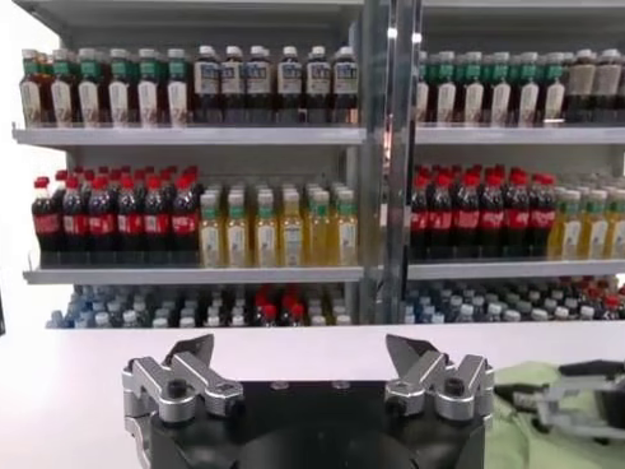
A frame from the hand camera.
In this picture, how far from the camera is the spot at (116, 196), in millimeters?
1054 mm

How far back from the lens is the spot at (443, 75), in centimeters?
112.9 cm

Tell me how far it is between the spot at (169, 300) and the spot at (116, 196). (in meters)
0.375 m

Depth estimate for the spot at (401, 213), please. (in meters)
1.006 m

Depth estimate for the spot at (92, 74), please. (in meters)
1.004 m

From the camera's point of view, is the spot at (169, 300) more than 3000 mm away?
no

